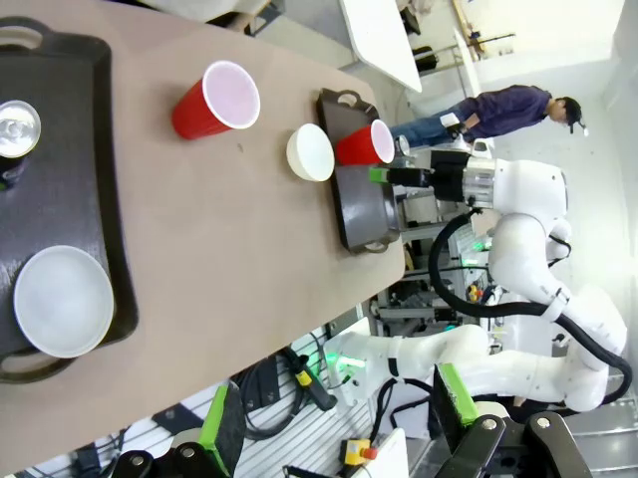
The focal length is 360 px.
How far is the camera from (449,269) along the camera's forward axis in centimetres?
216.7

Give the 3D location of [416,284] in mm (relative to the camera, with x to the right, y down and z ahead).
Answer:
(765, 312, 2760)

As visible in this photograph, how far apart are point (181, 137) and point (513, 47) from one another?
159.65 inches

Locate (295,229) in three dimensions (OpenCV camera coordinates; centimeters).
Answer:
(-4.4, -2.8, 68.0)

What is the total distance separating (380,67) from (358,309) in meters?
0.837

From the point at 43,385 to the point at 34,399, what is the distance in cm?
2.2

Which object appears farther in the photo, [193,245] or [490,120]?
[490,120]

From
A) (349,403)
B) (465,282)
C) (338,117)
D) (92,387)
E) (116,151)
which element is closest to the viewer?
(92,387)

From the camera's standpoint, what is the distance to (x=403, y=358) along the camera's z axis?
0.883 metres

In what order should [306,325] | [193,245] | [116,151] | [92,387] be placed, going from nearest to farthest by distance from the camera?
1. [92,387]
2. [116,151]
3. [193,245]
4. [306,325]

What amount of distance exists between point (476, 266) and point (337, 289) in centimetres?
161.9

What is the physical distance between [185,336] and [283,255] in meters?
0.241

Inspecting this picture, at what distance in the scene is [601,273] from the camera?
3.456 meters

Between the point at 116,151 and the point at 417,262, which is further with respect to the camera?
the point at 417,262

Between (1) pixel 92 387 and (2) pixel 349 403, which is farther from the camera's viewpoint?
(2) pixel 349 403

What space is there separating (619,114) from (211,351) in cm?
460.2

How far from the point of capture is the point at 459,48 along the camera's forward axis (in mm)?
3129

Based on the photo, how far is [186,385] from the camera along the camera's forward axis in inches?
18.17

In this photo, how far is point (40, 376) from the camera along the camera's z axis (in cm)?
27.7

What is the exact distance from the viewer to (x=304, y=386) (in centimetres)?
82.9

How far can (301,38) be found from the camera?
2120mm

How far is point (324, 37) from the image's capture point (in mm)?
2371

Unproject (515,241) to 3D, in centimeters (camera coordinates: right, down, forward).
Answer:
(29.7, -0.5, 49.1)
